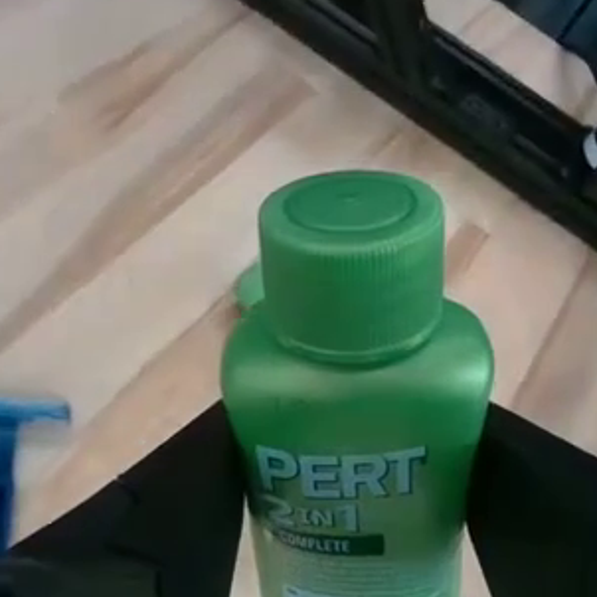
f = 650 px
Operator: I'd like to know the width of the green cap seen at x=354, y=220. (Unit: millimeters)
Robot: 23
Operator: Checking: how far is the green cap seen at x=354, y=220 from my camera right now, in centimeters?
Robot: 7.9
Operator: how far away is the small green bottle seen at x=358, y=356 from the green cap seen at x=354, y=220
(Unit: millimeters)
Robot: 17
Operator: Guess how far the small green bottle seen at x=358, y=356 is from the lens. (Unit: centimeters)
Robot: 8.1
